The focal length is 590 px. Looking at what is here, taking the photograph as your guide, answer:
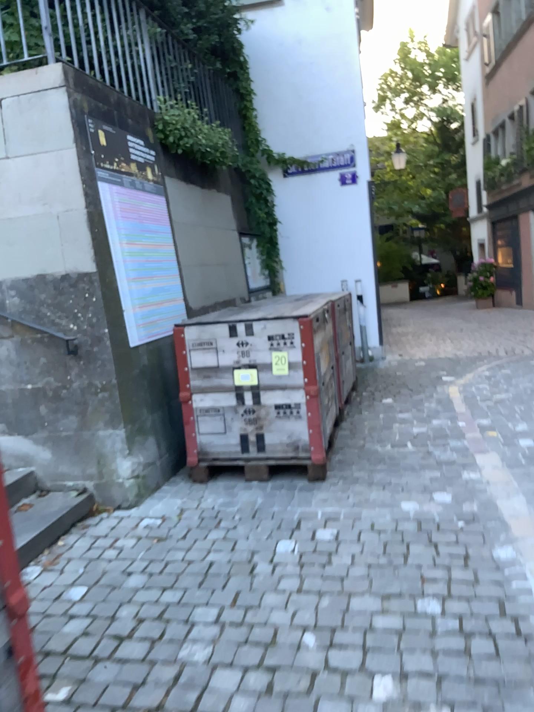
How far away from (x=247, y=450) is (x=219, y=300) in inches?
69.6

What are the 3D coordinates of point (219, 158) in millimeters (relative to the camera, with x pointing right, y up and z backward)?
(-385, 1587, -4973)

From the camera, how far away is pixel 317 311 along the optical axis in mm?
3520

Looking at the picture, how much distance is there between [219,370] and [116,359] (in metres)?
0.58

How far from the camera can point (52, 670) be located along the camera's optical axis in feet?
6.41

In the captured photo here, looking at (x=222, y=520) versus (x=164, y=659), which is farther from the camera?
(x=222, y=520)

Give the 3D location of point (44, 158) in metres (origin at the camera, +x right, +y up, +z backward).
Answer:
(-1.17, 1.01, -3.15)

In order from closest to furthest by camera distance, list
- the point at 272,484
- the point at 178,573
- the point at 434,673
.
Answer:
the point at 434,673 → the point at 178,573 → the point at 272,484

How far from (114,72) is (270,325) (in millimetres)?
2071

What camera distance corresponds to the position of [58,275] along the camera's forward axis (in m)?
3.20

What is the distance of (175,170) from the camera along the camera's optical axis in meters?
4.60

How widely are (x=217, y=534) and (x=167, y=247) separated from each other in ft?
6.57

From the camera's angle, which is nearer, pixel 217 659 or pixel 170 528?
pixel 217 659

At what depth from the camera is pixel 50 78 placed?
3.13 metres

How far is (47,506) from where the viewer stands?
122 inches

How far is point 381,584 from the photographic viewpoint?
2.27m

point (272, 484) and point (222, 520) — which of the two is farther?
point (272, 484)

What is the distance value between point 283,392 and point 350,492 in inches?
25.7

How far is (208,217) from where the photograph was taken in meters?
4.91

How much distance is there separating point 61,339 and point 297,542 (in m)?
1.66

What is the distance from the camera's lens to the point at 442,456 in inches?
143

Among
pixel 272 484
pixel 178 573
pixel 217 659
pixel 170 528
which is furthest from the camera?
pixel 272 484

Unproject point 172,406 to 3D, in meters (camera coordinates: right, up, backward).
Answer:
(-0.57, -0.35, -3.63)
